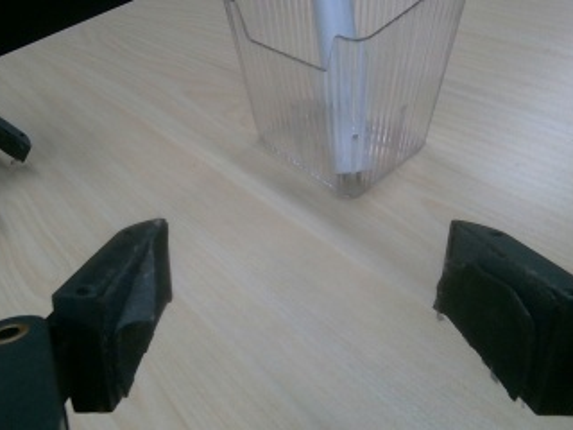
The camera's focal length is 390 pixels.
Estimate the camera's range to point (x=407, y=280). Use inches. The camera sees point (x=407, y=280) at a depth of 8.3 inches.
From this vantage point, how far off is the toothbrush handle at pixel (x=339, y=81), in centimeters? In camera coordinates, the toothbrush handle at pixel (x=339, y=81) has a depth of 19.2 centimeters.
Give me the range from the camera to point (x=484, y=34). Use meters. In this image, the depth of point (x=484, y=34) is roughly 0.380 meters.
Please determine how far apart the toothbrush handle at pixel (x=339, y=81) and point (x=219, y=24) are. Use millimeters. The straight-line distance between the toothbrush handle at pixel (x=339, y=81) and point (x=219, y=24) is 333 millimeters.
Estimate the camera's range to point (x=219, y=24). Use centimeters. Seen from the camera, point (x=219, y=24) lies at a depth of 46.2 centimeters.
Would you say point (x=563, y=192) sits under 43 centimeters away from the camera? yes
